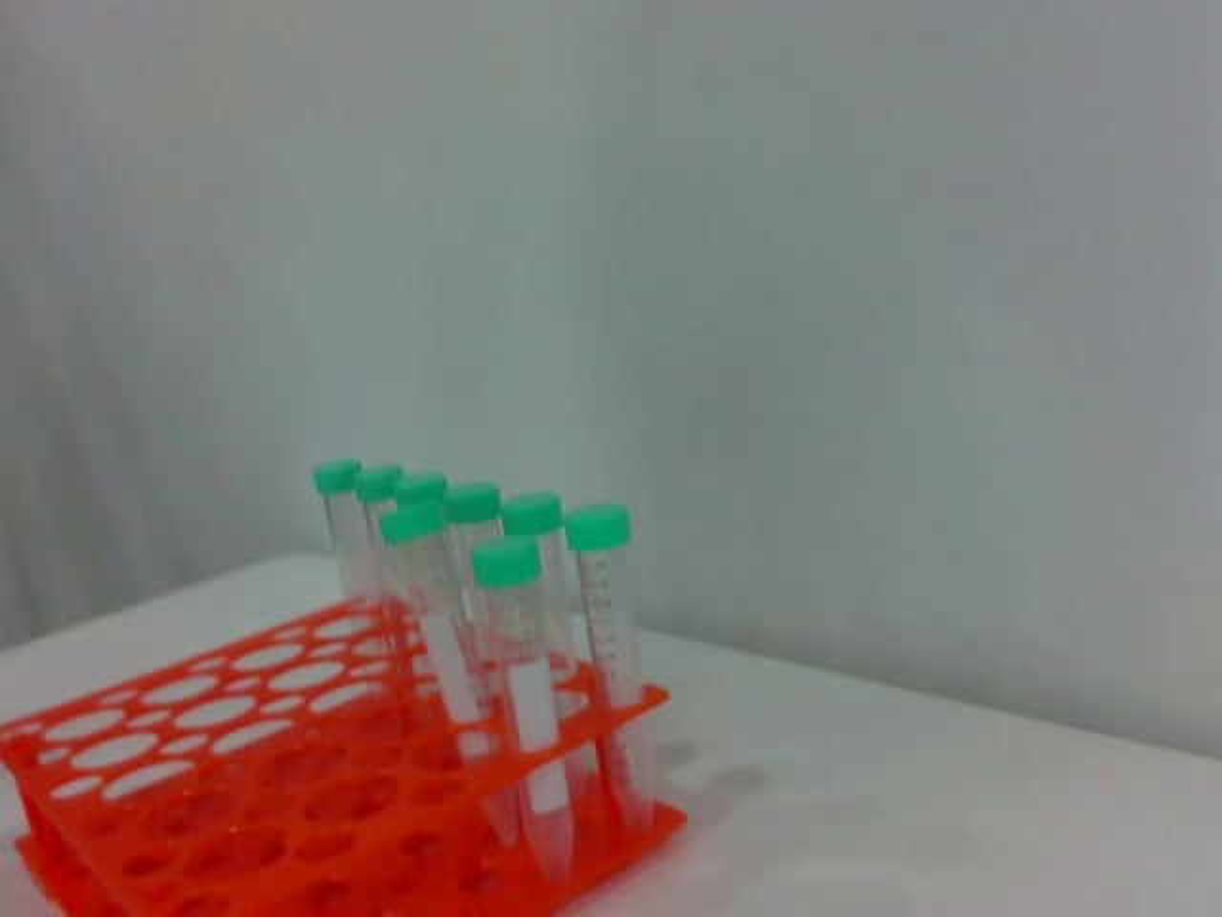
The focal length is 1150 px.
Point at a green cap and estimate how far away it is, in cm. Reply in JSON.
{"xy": [506, 562], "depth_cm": 34.3}
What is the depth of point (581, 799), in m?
0.39
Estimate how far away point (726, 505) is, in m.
0.55
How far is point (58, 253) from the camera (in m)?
0.97
